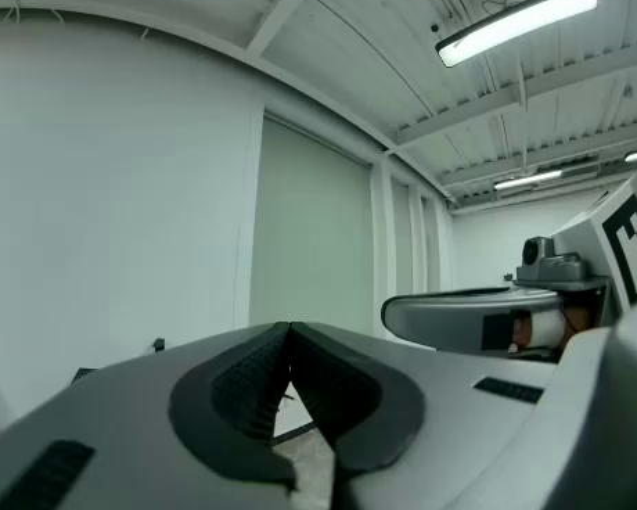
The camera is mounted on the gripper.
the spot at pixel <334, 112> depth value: 73.9 inches
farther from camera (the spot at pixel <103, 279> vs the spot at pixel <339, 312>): the spot at pixel <339, 312>
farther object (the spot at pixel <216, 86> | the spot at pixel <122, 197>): the spot at pixel <216, 86>
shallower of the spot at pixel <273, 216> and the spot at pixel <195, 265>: the spot at pixel <195, 265>
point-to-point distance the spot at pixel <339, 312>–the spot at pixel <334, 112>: 80.1 inches
